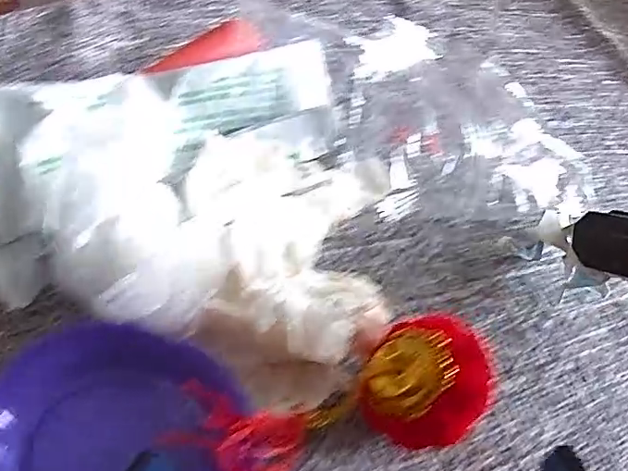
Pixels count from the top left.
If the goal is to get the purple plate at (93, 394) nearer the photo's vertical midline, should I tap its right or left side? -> left
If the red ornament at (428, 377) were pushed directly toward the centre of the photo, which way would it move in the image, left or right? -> left
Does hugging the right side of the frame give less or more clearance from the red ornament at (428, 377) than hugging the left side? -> less
